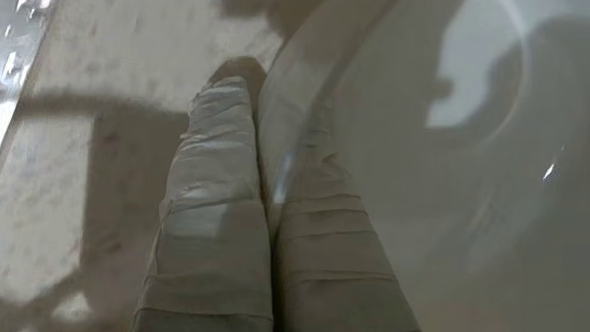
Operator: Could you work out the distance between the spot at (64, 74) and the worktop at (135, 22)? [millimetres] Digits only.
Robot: 25
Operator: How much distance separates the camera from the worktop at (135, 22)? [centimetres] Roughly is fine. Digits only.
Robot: 15
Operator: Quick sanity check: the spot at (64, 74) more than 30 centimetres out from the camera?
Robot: no
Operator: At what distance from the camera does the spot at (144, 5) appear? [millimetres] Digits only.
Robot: 145
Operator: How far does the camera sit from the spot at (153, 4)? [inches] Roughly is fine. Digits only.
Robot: 6
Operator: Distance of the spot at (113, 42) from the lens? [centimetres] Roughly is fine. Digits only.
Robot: 15
